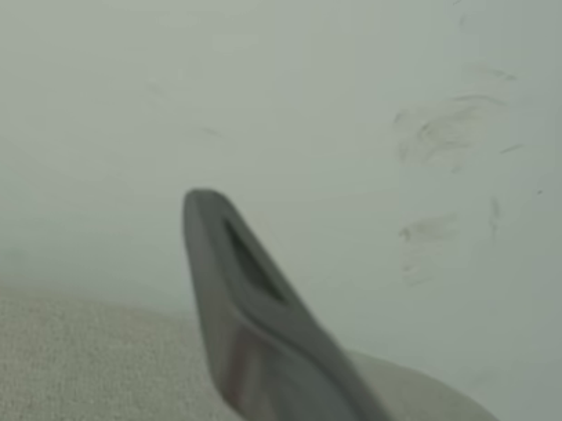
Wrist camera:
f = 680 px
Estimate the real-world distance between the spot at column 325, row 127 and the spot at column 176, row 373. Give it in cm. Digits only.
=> 27.8
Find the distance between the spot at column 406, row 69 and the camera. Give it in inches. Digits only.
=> 23.2
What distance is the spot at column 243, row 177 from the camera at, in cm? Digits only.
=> 60.2
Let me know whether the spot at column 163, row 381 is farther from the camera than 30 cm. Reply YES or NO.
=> YES.
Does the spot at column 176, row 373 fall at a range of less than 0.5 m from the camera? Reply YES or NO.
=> YES.
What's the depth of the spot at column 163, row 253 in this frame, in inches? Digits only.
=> 24.4
